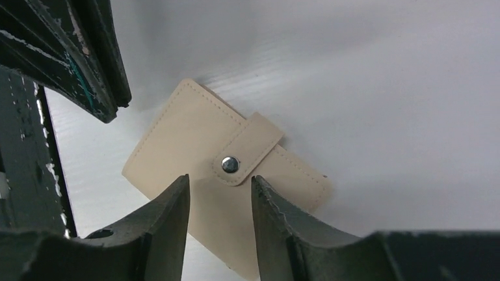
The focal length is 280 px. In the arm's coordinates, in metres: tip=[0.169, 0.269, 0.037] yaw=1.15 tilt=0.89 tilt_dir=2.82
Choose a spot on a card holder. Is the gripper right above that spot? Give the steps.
Card holder: at (202, 142)
Spot straight below the gripper: (222, 178)
Gap right in the picture: about -0.011 m
Gap up in the picture: about 0.020 m
Picture right, in the arm's axes = (cos(yaw), sin(yaw)) = (cos(1.15), sin(1.15)) = (0.408, 0.913)
Picture up, in the arm's axes = (-sin(yaw), cos(yaw)) = (-0.913, 0.408)
Move = gap right * picture right + gap up * picture up = -0.011 * (0.408, 0.913) + 0.020 * (-0.913, 0.408) = (-0.023, -0.002) m
Goal = tip + move = (0.169, 0.269) + (-0.023, -0.002) = (0.146, 0.267) m
Distance to move = sqrt((-0.023)^2 + (-0.002)^2) = 0.023 m
Lined up (within 0.02 m)? 0.023 >= 0.02, so no
